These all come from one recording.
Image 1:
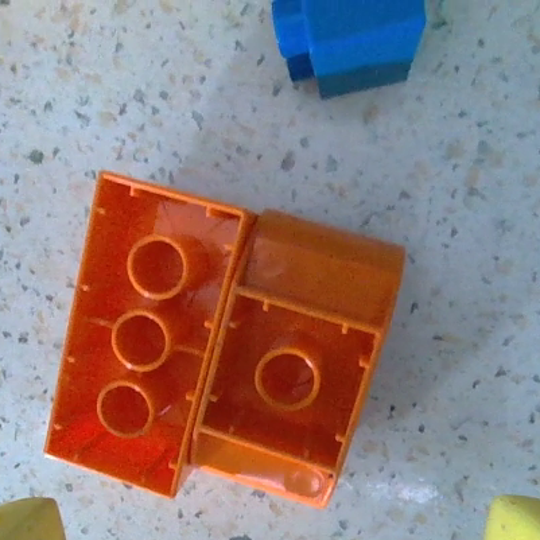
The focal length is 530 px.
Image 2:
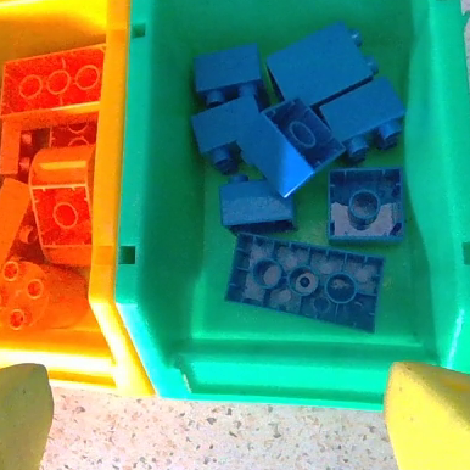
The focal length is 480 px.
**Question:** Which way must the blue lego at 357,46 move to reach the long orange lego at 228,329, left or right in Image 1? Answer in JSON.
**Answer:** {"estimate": "left"}

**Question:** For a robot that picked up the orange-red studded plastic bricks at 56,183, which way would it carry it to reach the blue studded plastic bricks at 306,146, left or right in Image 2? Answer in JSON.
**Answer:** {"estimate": "right"}

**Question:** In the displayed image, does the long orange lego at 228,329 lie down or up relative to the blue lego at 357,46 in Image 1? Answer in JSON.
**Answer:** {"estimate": "down"}

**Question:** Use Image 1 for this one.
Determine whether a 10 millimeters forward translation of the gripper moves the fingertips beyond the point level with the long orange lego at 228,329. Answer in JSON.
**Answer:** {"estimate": false}

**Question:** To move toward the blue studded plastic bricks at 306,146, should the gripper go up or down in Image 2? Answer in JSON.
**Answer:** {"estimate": "up"}

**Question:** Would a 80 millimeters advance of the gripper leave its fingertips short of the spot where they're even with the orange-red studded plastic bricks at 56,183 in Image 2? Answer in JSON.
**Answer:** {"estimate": true}

